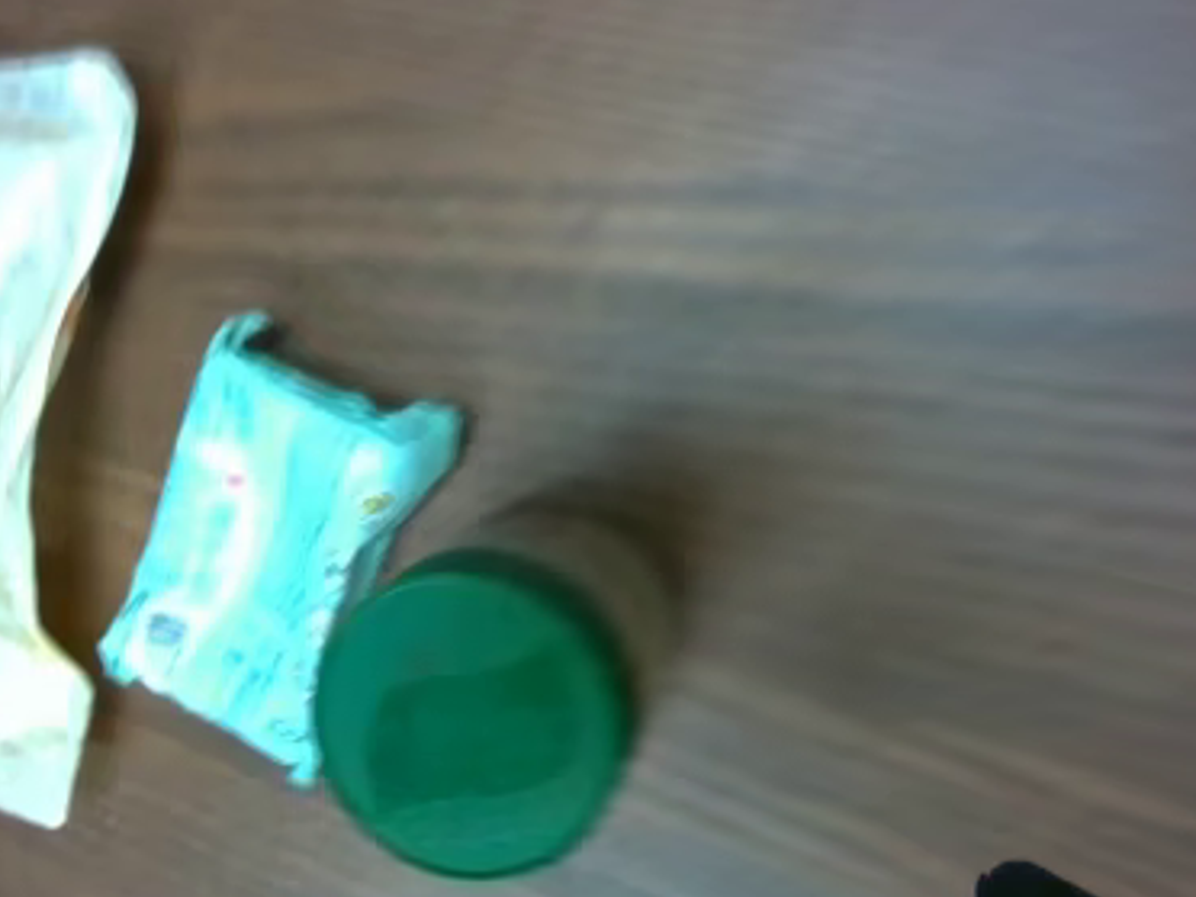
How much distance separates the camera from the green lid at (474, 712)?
about 206 millimeters
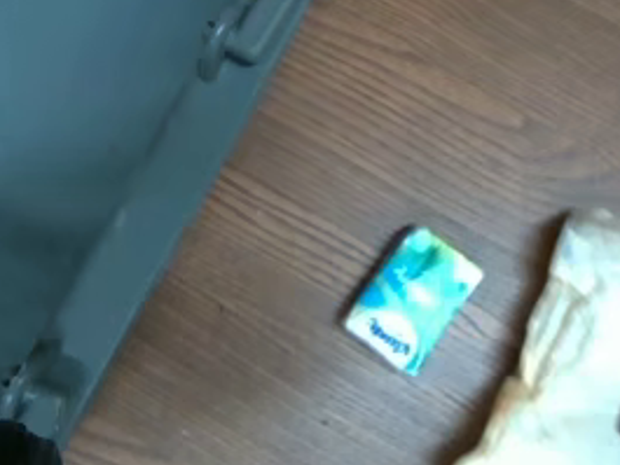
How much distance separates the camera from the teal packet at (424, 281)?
about 437 millimeters
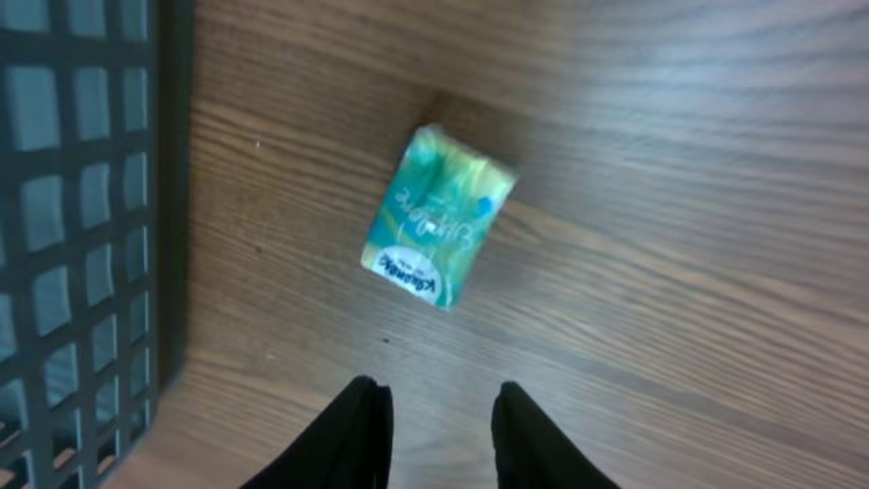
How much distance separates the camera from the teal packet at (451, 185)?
about 191 millimeters
